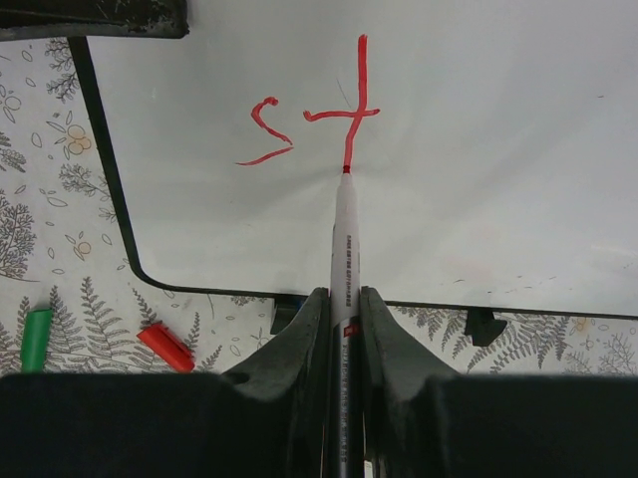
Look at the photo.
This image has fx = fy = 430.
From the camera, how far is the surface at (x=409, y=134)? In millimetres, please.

173

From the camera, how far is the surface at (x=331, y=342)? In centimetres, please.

11.9

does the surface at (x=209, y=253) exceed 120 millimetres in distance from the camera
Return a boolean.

True

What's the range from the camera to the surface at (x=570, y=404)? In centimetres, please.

3.0

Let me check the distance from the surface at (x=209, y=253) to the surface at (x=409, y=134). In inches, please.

5.1

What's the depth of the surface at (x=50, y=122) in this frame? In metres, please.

0.274

